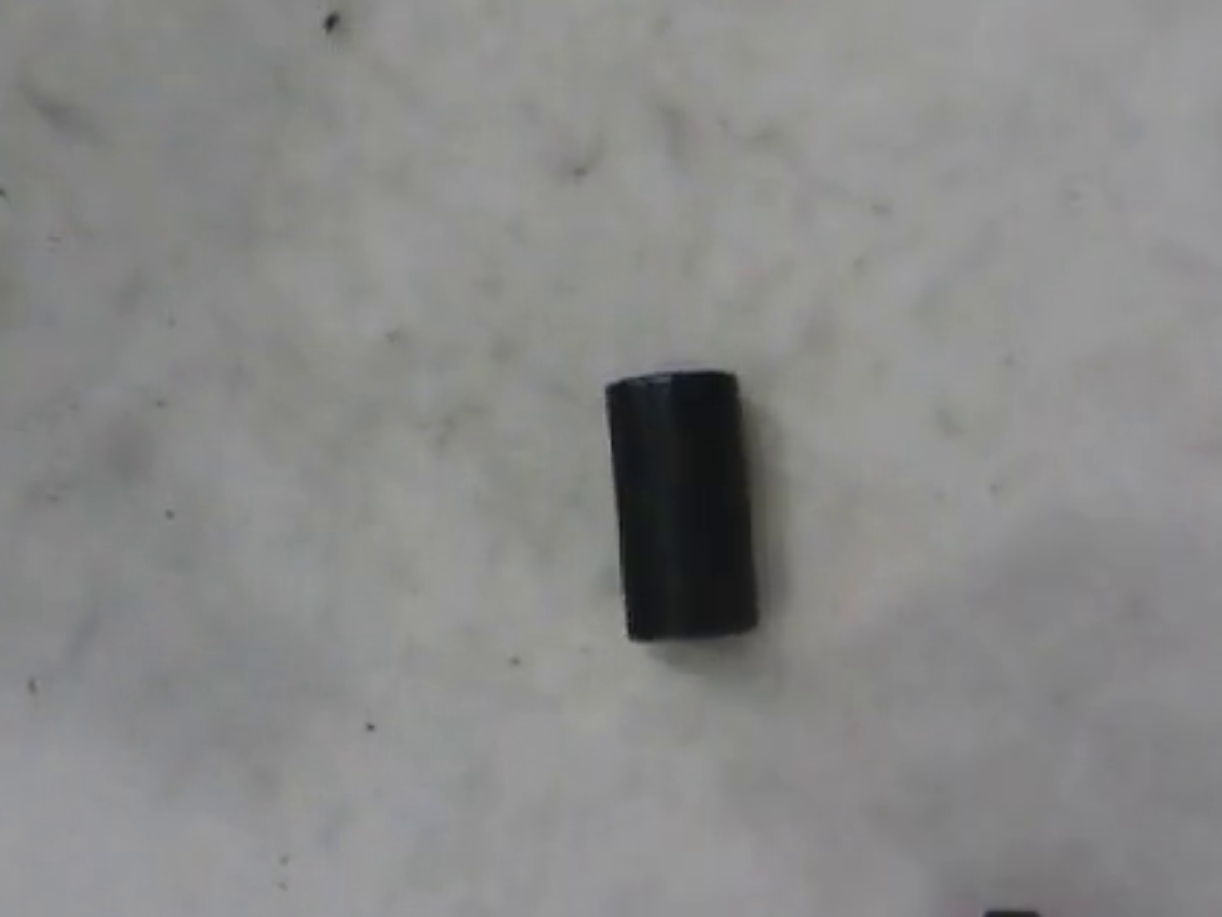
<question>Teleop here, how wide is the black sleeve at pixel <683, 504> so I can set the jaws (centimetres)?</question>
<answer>1.8 centimetres</answer>
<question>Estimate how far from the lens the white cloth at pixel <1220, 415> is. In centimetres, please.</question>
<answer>About 19.3 centimetres.</answer>
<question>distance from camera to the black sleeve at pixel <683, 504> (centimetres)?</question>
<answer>About 18.6 centimetres.</answer>
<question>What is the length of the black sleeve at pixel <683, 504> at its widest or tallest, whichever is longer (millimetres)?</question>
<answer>I'd say 35 millimetres.</answer>
